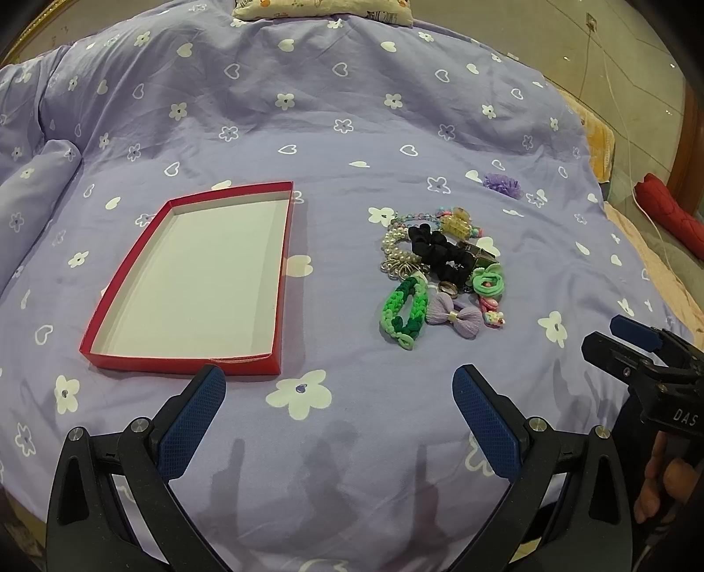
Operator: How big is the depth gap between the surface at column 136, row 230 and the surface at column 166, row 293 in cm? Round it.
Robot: By about 7cm.
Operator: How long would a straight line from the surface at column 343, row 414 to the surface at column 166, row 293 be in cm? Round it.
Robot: The distance is about 23cm.
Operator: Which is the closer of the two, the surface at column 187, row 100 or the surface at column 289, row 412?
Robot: The surface at column 289, row 412.
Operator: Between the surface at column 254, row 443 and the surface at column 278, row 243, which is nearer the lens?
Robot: It's the surface at column 254, row 443.
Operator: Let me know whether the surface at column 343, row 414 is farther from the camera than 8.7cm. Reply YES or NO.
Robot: YES
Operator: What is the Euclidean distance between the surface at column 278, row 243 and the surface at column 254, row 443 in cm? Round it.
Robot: Straight line: 23cm.
